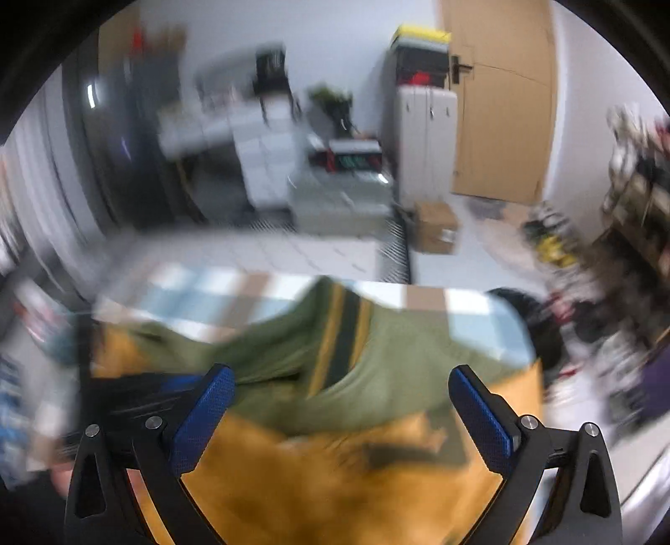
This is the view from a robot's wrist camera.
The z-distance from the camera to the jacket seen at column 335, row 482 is 14.7 cm.
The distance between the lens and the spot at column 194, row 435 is 6.6 cm.
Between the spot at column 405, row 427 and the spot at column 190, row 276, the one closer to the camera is the spot at column 405, row 427.
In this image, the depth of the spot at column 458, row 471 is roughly 13.9 cm.
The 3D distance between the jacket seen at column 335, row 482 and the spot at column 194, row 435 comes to 12.9 cm.
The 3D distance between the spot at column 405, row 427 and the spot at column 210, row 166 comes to 185.2 cm.
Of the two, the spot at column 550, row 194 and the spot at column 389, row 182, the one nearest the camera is the spot at column 389, row 182.
